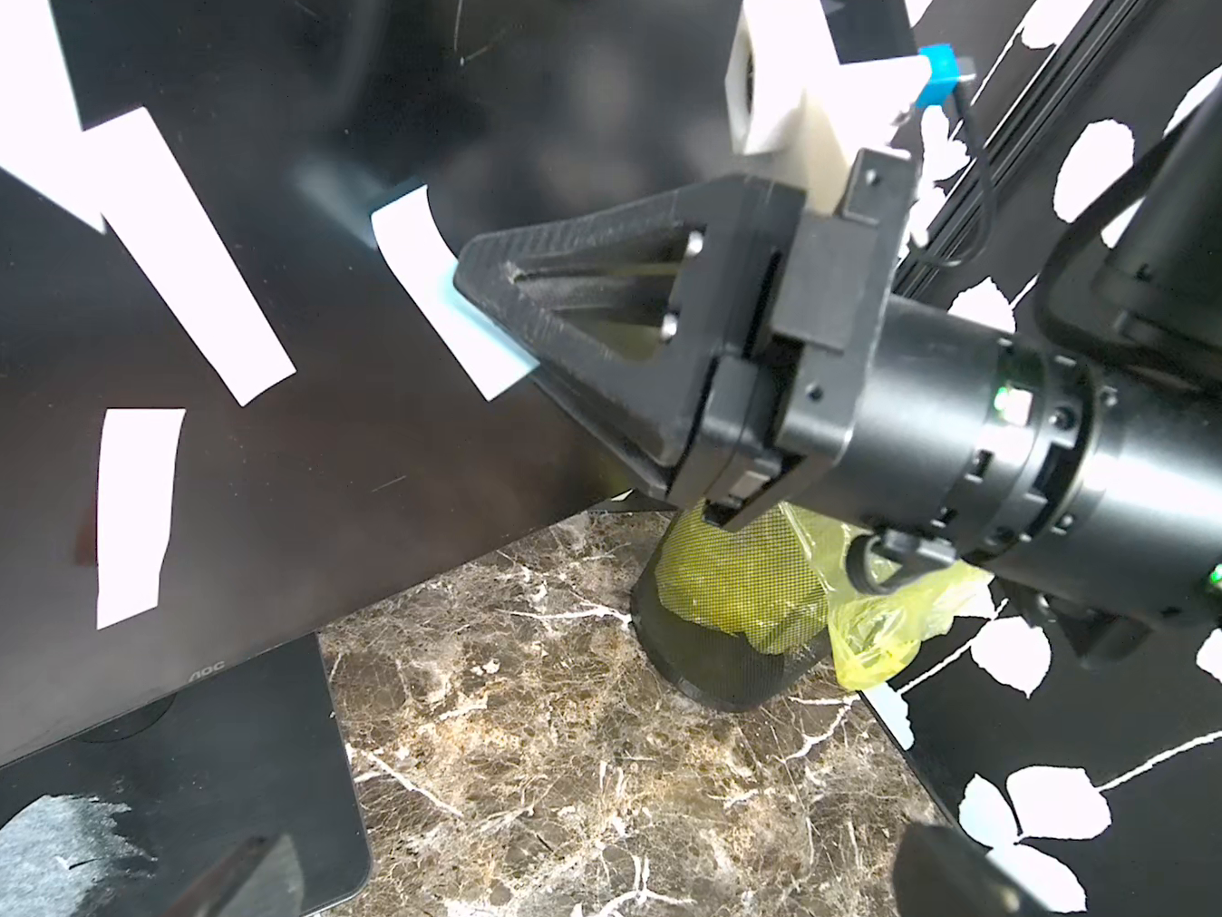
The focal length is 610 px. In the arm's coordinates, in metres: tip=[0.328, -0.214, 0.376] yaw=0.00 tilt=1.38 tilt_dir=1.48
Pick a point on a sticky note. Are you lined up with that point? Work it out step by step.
Sticky note: at (429, 288)
Where the gripper would land if lowered vertically: below the picture
Offset right in the picture ≈ -0.057 m
Offset up in the picture ≈ 0.150 m
Picture right, in the arm's axes = (cos(yaw), sin(yaw)) = (cos(0.00), sin(0.00)) = (1.000, 0.000)
Picture up, in the arm's axes = (-sin(yaw), cos(yaw)) = (0.000, 1.000)
Move = offset right * picture right + offset up * picture up = -0.057 * (1.000, 0.000) + 0.150 * (0.000, 1.000) = (-0.057, 0.150) m
New position = tip + move = (0.328, -0.214) + (-0.057, 0.150) = (0.271, -0.064) m
Length of the move = sqrt((-0.057)^2 + 0.150^2) = 0.160 m
Lined up (within 0.02 m)? 0.160 >= 0.02, so no
